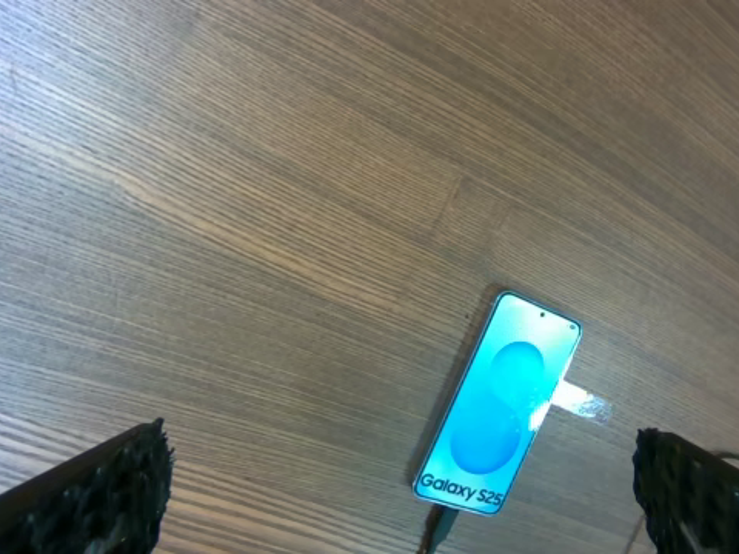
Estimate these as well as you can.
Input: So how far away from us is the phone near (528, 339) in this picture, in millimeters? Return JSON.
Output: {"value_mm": 329}
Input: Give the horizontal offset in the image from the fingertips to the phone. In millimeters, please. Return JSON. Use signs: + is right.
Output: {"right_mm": 77}
